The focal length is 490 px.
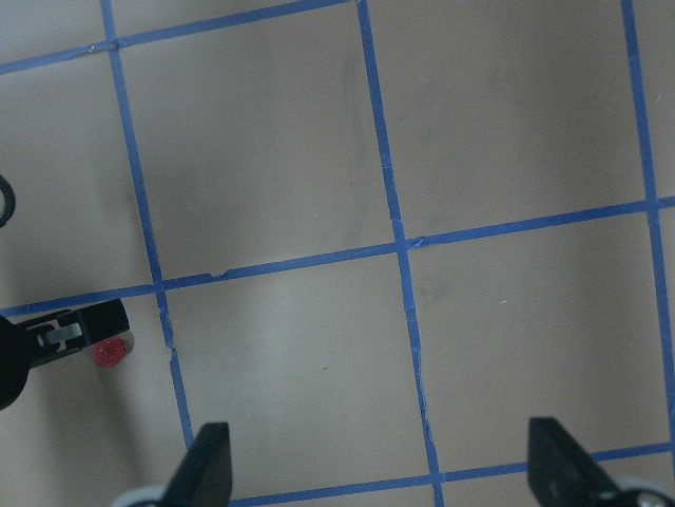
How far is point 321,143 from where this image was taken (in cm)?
46.8

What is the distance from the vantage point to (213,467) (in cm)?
12.7

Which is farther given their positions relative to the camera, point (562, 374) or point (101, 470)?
point (101, 470)

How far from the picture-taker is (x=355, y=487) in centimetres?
49.5

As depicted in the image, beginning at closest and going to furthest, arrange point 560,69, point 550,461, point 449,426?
point 550,461 < point 560,69 < point 449,426

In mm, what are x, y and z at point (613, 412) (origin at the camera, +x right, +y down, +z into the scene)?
(266, 152, 473)

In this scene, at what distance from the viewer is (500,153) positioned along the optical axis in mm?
459

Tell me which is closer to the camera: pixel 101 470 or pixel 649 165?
pixel 649 165

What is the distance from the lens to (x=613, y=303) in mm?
465

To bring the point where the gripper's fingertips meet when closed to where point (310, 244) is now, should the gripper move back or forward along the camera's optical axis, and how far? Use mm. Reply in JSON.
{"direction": "forward", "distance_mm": 317}

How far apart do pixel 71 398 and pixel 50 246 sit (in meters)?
0.158

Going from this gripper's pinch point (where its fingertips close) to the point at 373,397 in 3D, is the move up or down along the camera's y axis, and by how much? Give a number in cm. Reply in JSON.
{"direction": "down", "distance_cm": 8.3}

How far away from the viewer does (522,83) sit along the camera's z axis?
0.452 meters

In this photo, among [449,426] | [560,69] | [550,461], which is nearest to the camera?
[550,461]

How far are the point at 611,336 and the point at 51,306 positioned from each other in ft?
1.823

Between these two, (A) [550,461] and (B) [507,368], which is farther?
(B) [507,368]

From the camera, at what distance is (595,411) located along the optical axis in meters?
0.474

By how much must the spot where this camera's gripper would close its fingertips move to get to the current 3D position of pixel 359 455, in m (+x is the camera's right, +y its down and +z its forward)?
(0.008, 0.143, 0.331)

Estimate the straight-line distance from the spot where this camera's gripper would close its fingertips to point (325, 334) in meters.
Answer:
0.325

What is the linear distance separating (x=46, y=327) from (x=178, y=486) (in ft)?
0.972

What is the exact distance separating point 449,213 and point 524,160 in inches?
3.34

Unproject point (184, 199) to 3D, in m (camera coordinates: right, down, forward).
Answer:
(-0.152, -0.055, 0.481)

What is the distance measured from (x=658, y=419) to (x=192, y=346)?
462mm

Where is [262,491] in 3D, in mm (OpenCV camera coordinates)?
(-79, 242, 501)

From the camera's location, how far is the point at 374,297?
18.82 inches

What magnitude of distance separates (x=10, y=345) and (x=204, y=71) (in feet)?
0.960

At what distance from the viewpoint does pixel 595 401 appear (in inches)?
18.64
